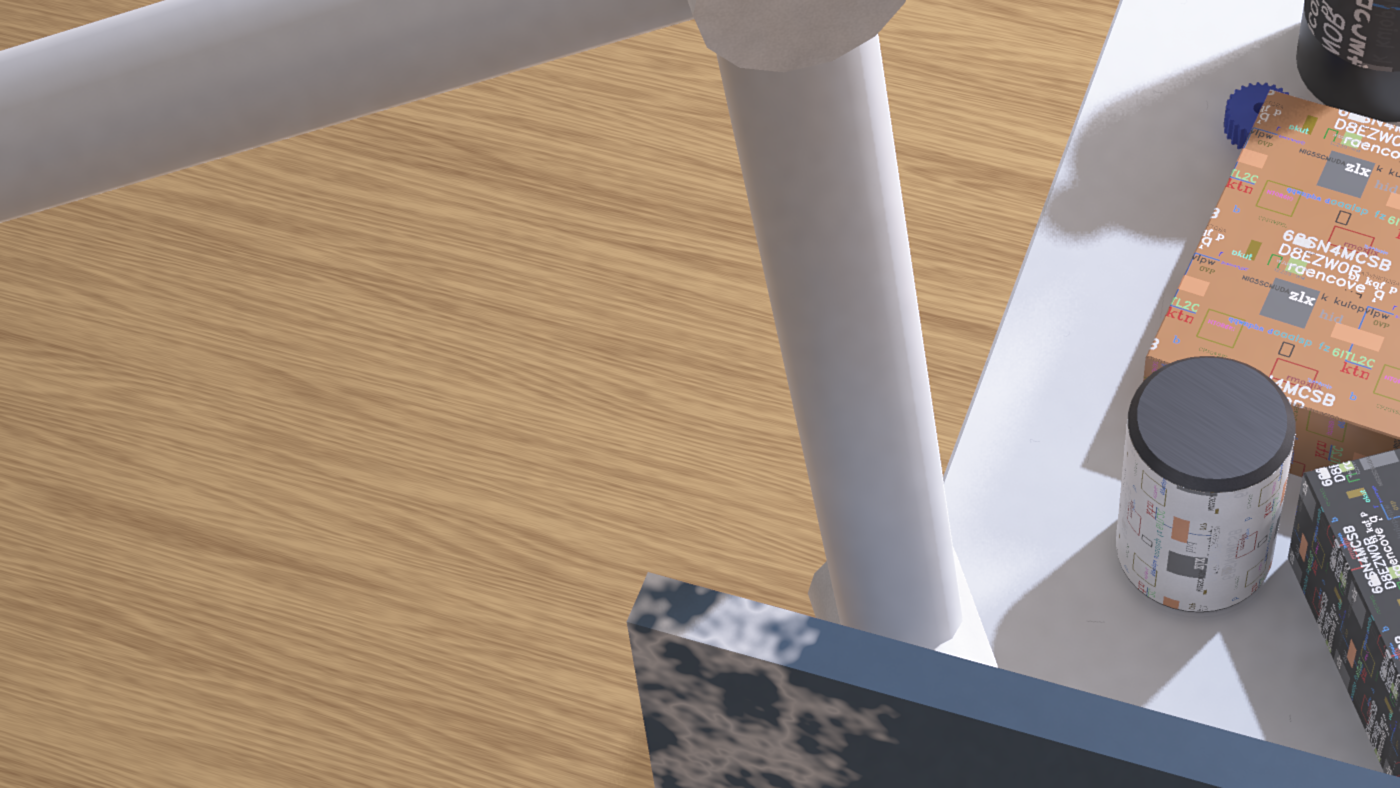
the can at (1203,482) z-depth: 1.25 m
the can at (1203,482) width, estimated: 0.07 m
